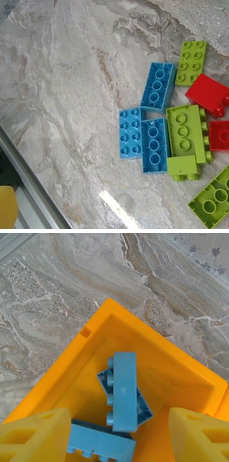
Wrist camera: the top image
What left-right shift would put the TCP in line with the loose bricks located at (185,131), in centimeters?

right 6.5 centimeters

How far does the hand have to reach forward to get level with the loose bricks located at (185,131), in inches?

around 6.9 inches

